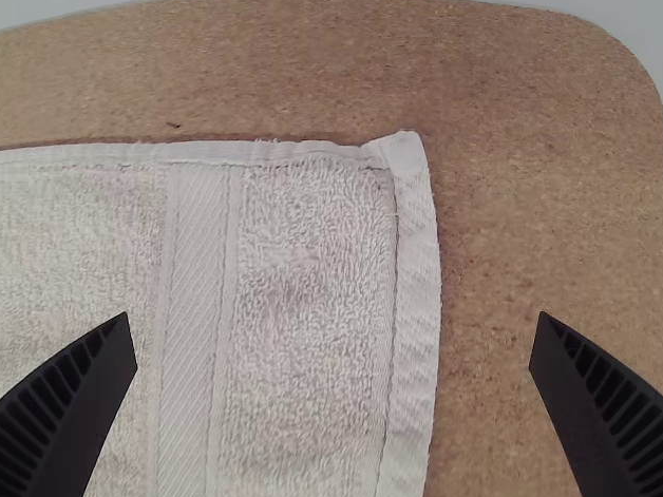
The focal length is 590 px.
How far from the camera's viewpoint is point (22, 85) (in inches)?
8.33

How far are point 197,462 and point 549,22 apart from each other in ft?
0.660

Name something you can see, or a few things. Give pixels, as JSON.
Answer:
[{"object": "similar band", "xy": [196, 312]}]

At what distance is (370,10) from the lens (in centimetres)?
19.7

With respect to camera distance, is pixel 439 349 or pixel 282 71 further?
pixel 282 71

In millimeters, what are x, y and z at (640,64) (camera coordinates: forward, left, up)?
(184, -119, 72)

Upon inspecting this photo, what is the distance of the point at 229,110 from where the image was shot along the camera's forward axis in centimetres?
19.6

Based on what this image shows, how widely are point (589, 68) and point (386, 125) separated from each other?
0.081 meters

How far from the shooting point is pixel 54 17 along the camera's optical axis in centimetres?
21.8

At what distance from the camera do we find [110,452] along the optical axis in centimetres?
18.1

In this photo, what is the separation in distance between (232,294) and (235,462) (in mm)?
55

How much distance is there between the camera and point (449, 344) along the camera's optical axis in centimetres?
17.3

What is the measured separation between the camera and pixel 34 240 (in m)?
0.197

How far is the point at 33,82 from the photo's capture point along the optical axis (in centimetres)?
21.1

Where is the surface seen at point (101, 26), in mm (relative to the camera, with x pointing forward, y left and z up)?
(212, 98, 95)

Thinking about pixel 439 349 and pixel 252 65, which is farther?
pixel 252 65

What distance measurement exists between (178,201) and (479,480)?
0.444 feet
